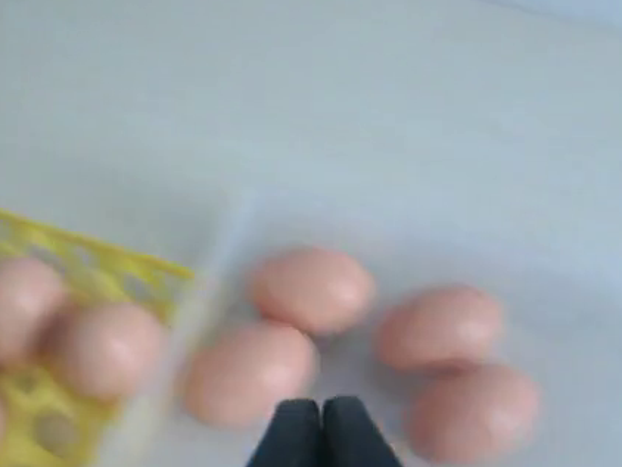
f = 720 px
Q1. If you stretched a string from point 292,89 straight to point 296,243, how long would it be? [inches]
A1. 4.1

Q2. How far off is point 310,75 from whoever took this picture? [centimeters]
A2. 43.5

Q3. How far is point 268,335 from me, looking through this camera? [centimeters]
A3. 30.4

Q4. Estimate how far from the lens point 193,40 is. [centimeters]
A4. 44.8

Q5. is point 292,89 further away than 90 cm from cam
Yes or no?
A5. No

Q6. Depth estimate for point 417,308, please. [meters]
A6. 0.317

